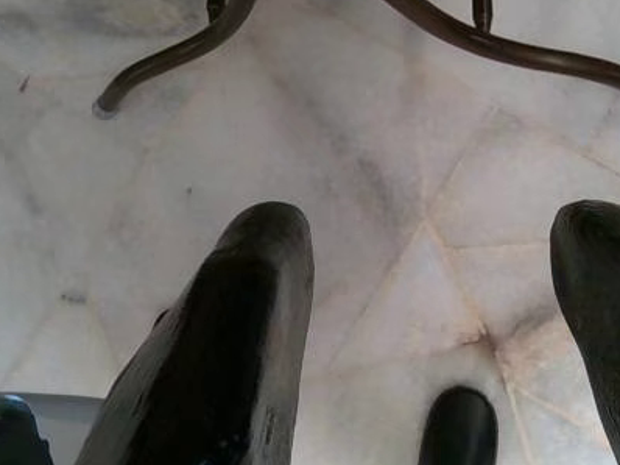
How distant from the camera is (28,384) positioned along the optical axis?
752 mm

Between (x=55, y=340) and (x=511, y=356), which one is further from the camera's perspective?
(x=55, y=340)

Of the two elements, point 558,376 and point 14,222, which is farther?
point 14,222

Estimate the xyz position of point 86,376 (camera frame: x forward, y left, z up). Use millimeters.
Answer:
(734, 249, -160)

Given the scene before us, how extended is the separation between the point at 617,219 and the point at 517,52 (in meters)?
0.481

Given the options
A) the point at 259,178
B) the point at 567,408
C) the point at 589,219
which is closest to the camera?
the point at 589,219

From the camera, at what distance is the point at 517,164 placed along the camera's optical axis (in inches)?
25.47

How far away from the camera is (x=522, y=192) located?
64.3 centimetres

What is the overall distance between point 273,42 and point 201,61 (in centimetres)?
9.2

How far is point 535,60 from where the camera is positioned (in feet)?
1.730

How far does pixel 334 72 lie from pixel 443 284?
26.7 centimetres

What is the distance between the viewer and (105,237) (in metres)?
0.751

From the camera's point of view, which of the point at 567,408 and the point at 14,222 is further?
the point at 14,222

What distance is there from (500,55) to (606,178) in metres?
0.203

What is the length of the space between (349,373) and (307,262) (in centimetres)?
58.5

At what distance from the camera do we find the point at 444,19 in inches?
18.96

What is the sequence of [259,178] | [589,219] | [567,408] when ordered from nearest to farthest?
1. [589,219]
2. [567,408]
3. [259,178]

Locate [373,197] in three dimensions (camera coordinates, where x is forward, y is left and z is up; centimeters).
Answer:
(68.0, -6.9, 3.8)

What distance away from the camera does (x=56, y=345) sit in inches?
29.49

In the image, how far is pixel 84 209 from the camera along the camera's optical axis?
2.506 ft

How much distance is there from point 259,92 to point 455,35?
0.963 ft

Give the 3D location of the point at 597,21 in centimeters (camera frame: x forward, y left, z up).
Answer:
(64.8, -31.1, 22.8)

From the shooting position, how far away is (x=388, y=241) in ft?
2.199
